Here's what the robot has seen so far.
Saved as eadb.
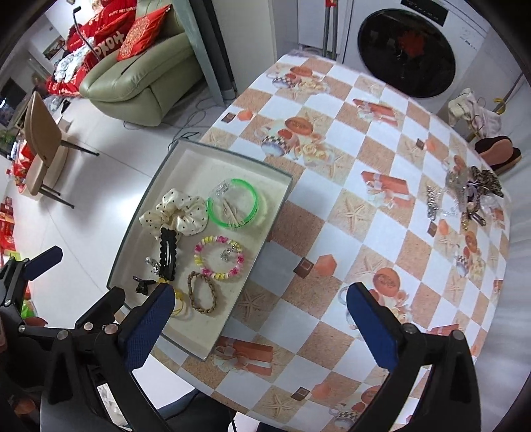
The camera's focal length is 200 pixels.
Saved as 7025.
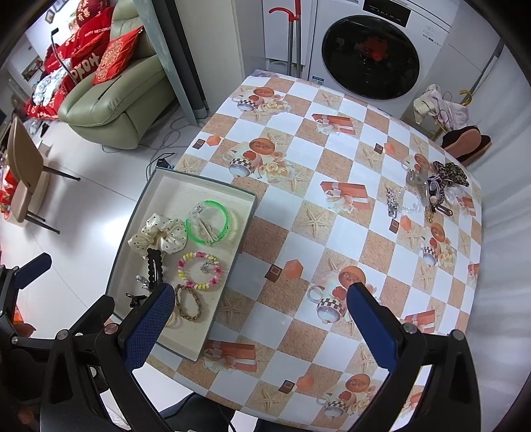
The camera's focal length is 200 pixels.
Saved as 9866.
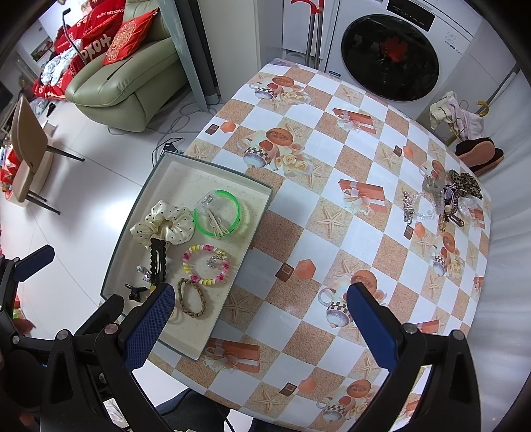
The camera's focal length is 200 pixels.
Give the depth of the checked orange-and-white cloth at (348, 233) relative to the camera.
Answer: The camera is 319 millimeters from the checked orange-and-white cloth at (348, 233).
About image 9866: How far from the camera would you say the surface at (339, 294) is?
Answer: About 298 millimeters.
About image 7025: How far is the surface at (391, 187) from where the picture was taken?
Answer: The depth is 357 millimeters.
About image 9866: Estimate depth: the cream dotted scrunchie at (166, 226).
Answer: I'd say 305 millimeters.
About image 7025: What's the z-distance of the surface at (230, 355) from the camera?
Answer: It's about 293 millimeters away.
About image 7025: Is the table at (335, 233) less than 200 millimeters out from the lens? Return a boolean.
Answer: False
